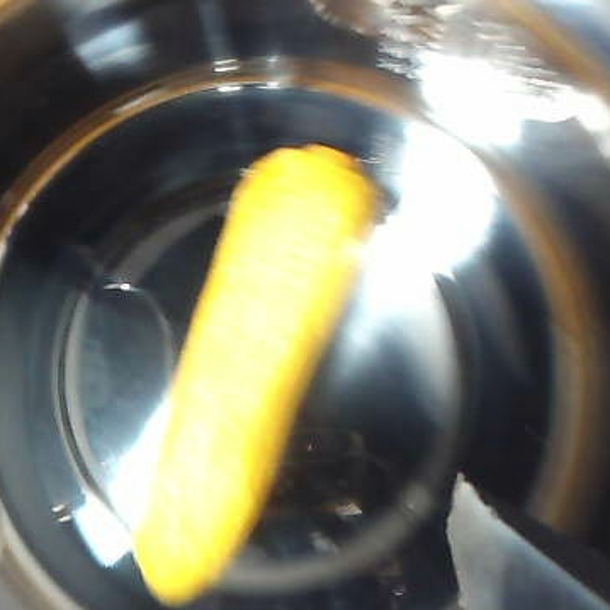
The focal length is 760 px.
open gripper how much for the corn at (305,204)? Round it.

0.04 metres

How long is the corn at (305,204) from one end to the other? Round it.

0.13 metres

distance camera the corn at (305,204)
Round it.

0.21 metres

